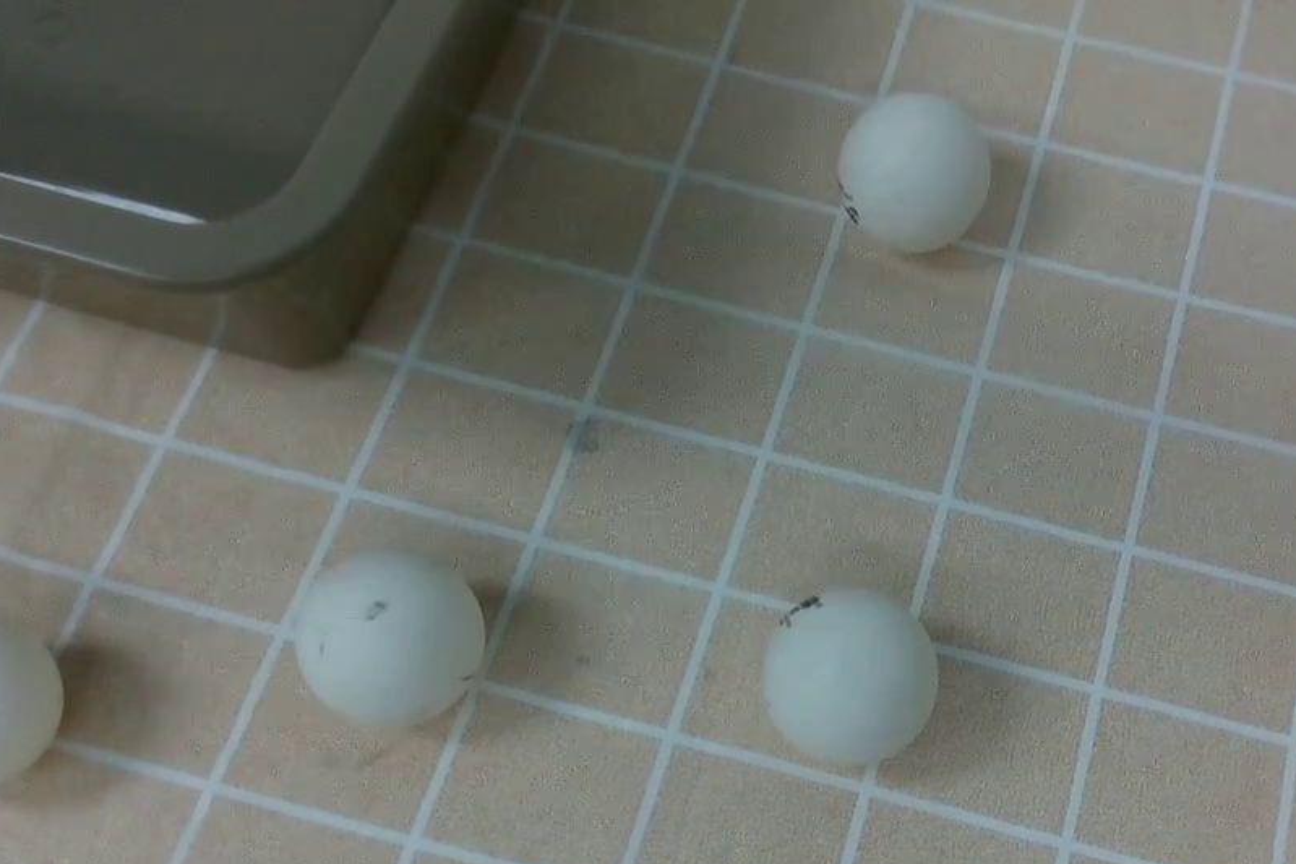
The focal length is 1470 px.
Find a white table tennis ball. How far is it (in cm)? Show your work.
Position in the image: (910, 167)
Edges: (874, 238), (955, 103)
Size in the image = sqrt((955 - 874)**2 + (238 - 103)**2) = 157 px
True size ~ 3.9 cm
Distance = focal length * true size / size in the image = 1470 * 3.9 / 157 = 36.5 cm
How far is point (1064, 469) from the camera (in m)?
0.38
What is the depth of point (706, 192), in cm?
40.7
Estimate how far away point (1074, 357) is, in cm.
39.2
